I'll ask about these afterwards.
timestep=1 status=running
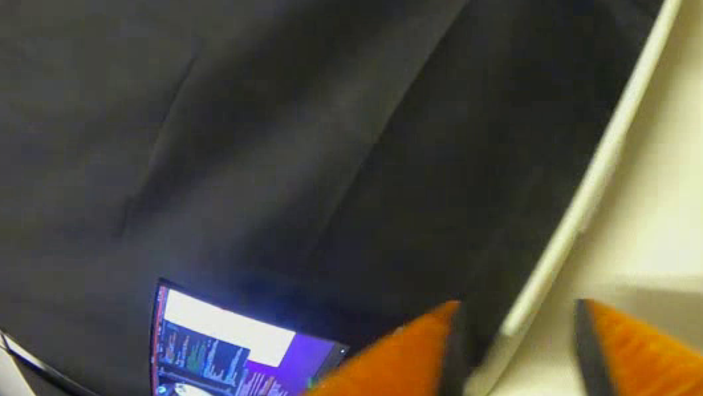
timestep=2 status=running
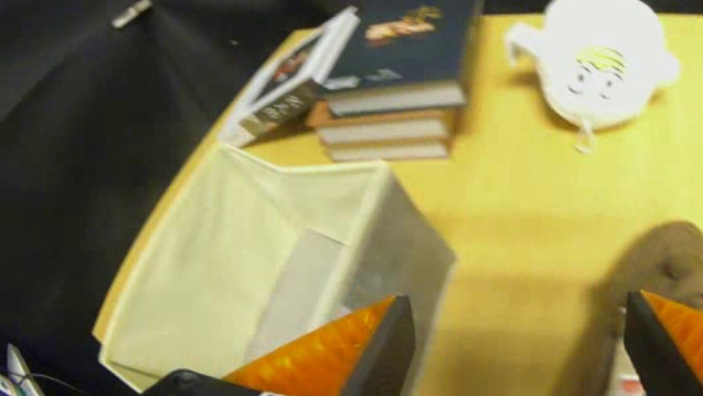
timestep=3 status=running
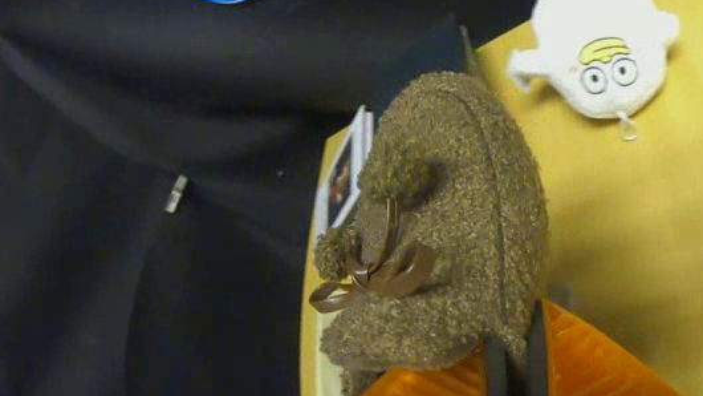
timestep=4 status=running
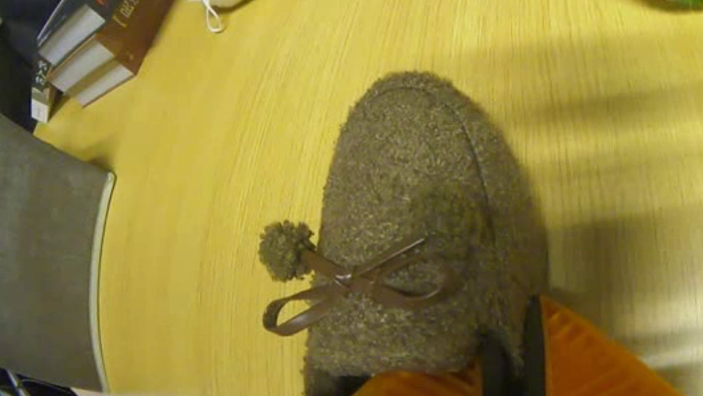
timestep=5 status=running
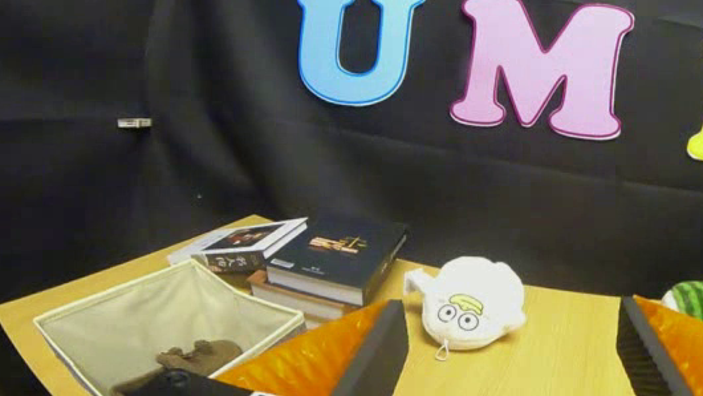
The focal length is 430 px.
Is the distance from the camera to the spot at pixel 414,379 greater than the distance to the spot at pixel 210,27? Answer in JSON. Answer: {"estimate": false}
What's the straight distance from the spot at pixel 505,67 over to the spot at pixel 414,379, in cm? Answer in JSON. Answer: {"estimate_cm": 68.8}
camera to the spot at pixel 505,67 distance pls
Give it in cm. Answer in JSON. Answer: {"estimate_cm": 81.1}
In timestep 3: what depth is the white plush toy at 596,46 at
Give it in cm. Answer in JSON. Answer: {"estimate_cm": 35.1}
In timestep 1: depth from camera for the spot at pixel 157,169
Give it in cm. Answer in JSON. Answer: {"estimate_cm": 88.0}
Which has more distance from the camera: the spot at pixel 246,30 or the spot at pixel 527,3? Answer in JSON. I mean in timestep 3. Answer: {"estimate": "spot at pixel 246,30"}
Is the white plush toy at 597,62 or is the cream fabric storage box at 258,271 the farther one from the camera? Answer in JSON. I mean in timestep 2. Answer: {"estimate": "cream fabric storage box"}
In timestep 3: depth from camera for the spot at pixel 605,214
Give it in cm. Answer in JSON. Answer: {"estimate_cm": 38.8}
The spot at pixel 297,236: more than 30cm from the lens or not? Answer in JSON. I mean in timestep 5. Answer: {"estimate": true}
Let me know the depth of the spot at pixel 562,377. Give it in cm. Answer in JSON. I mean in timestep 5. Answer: {"estimate_cm": 52.0}
